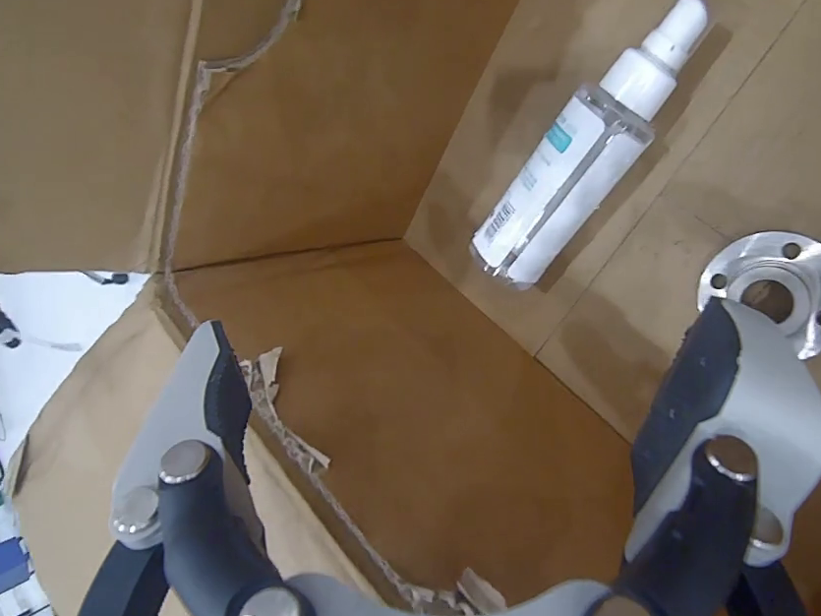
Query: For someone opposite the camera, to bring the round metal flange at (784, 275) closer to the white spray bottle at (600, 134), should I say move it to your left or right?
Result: right
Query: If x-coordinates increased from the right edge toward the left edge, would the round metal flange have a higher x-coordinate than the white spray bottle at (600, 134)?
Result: no
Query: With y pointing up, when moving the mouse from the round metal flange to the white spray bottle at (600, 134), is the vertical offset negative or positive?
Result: positive
